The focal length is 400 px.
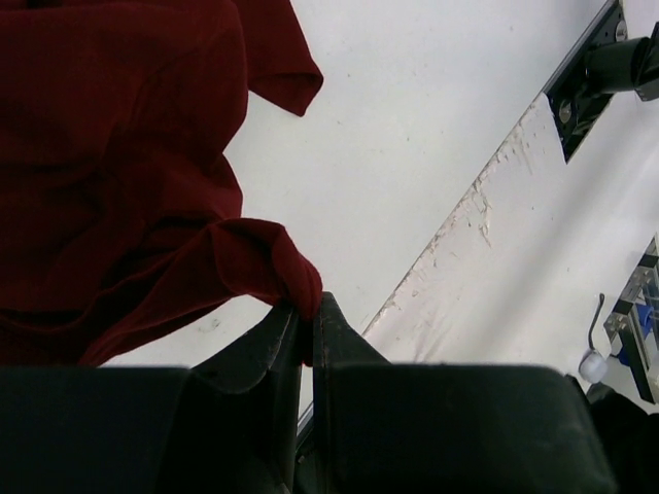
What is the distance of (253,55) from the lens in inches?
10.84

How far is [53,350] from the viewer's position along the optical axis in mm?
221

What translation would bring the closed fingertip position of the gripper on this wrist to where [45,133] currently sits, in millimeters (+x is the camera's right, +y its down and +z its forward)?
(-140, -80, 58)

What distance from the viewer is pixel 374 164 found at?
1.217ft

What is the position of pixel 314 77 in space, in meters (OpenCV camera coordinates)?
(-0.008, -0.133, 0.303)

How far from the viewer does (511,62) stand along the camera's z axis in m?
0.449

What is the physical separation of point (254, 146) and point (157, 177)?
0.081 m

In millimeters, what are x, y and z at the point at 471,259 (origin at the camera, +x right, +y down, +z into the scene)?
(176, 8, 483)

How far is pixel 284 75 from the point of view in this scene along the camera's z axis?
29.4 cm

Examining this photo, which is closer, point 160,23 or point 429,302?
point 160,23

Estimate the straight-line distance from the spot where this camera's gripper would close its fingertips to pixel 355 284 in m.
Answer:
0.244

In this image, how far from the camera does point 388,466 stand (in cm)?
3.2

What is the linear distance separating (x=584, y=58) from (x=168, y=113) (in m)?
0.538

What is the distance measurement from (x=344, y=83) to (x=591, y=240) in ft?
1.772

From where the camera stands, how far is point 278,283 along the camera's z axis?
128mm

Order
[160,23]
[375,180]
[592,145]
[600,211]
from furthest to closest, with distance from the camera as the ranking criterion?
1. [600,211]
2. [592,145]
3. [375,180]
4. [160,23]

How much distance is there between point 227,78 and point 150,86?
0.159ft

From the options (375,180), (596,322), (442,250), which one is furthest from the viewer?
(596,322)

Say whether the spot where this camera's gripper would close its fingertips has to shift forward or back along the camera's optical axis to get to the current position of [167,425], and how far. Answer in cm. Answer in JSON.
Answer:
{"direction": "back", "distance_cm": 11.0}

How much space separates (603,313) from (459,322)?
43.2cm

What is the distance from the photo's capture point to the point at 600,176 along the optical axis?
0.626m

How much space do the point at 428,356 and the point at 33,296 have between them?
0.396m

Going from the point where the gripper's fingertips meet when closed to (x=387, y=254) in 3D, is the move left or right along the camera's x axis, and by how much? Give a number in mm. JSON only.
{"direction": "right", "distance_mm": 68}

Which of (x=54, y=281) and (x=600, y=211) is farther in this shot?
(x=600, y=211)

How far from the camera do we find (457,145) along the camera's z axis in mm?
429

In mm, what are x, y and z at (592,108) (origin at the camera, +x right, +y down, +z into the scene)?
(381, -206, 566)

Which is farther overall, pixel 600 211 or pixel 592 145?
pixel 600 211
